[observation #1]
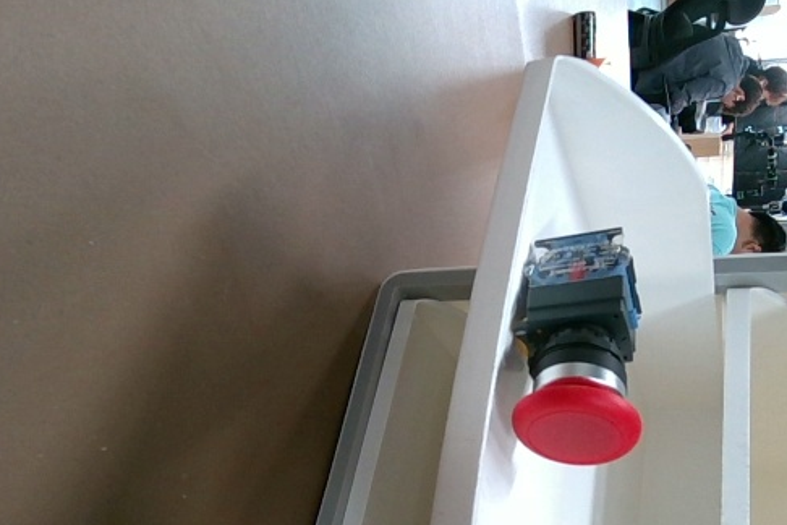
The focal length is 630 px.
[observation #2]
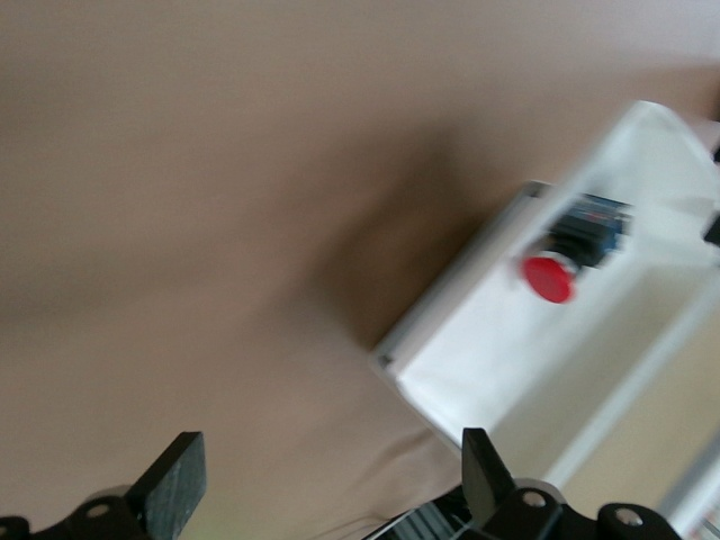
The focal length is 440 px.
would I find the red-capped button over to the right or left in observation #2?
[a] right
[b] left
[a] right
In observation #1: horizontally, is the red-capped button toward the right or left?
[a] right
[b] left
[a] right
